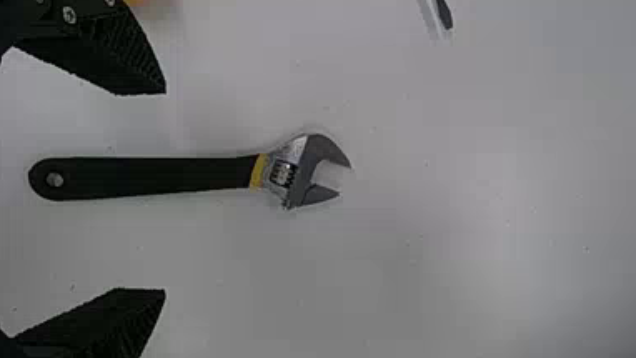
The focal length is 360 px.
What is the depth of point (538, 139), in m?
0.287
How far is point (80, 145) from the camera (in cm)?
21.5
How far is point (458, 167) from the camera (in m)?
0.274
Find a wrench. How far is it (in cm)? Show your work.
Position in the image: (77, 179)
Opposite edges: (40, 196), (350, 166)
Span in pixels = √((350 − 40)² + (196 − 166)²) = 311 px
Actual span ≈ 19.2 cm
Distance = focal length × actual span ÷ span in pixels = 360 × 19.2 ÷ 311 = 22.2 cm
